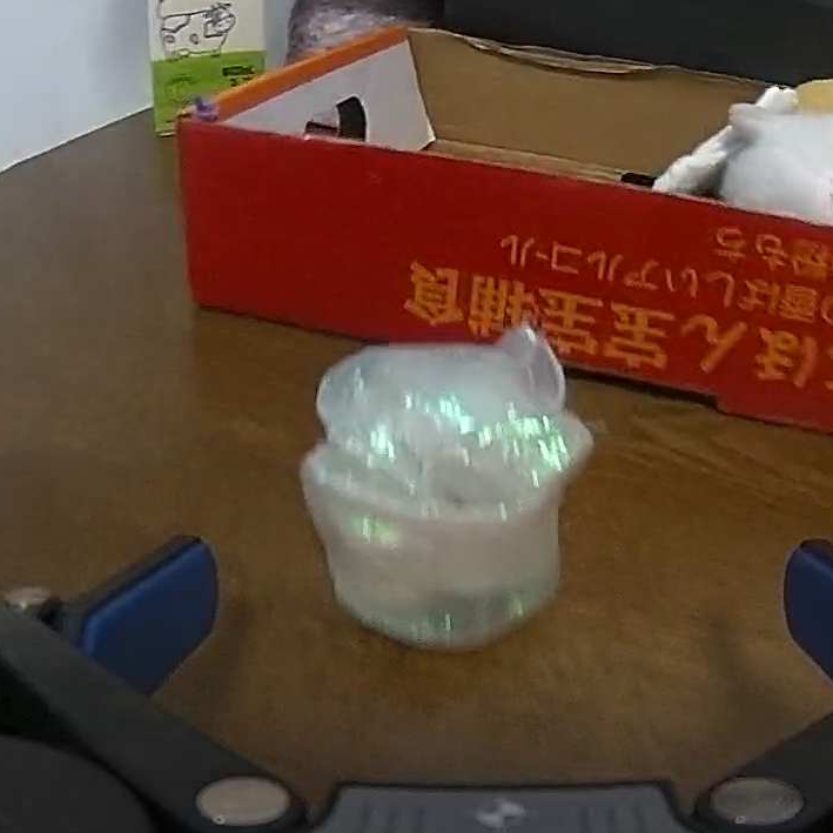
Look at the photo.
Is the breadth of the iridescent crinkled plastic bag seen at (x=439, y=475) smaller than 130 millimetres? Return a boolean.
True

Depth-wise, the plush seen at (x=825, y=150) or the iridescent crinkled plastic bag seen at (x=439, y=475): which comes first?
The iridescent crinkled plastic bag

